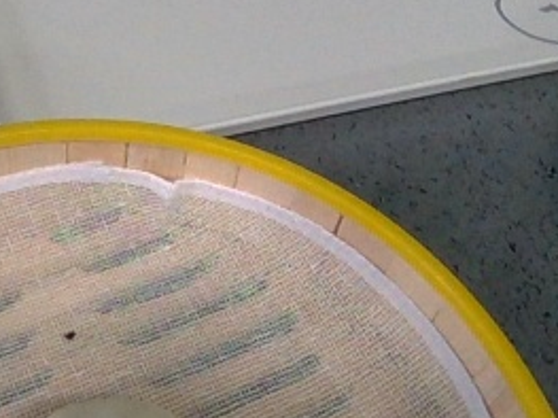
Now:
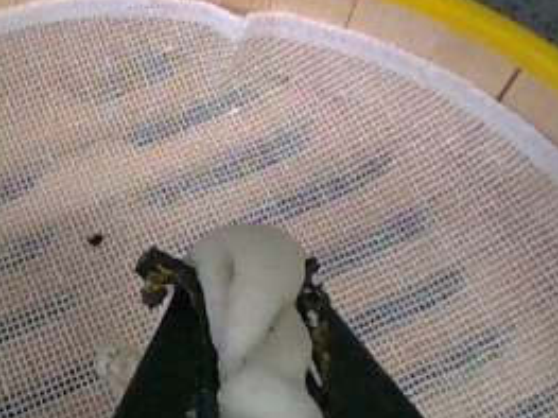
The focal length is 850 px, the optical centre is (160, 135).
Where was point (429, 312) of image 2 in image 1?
[300, 385]
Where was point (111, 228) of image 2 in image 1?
[81, 327]
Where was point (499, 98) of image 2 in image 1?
[337, 236]
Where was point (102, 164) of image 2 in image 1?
[72, 285]
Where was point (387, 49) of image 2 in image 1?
[265, 204]
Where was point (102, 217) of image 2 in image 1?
[75, 320]
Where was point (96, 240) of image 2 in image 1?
[71, 336]
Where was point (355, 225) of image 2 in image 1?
[250, 326]
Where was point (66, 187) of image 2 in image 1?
[47, 301]
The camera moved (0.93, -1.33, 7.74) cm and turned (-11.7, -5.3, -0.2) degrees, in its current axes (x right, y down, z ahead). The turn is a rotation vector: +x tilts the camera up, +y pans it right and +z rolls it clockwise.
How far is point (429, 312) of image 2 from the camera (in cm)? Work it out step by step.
Same point in image 1: (300, 385)
Lens distortion: small
Corrected for the turn = (300, 385) rotated by (11.7, 5.3, 0.2) degrees = (375, 208)
Parallax in y = 208 - 312 = -104 px
Pixels from centre = 208 - 135 = 73 px
Depth = (focal length * move down - pixels from centre * move ahead) / parallax = (850 * (-1.33) - 73 * 7.74) / (-104) = (-1130.5 - 565.02) / (-104) = -1695.52 / (-104) = 16.3 cm
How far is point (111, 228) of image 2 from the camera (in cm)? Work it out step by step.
Same point in image 1: (81, 327)
Lens distortion: small
Corrected for the turn = (81, 327) rotated by (11.7, 5.3, 0.2) degrees = (161, 150)
Parallax in y = 150 - 228 = -78 px
Pixels from centre = 150 - 135 = 15 px
Depth = (focal length * move down - pixels from centre * move ahead) / parallax = (850 * (-1.33) - 15 * 7.74) / (-78) = (-1130.5 - 116.1) / (-78) = -1246.6 / (-78) = 16.0 cm
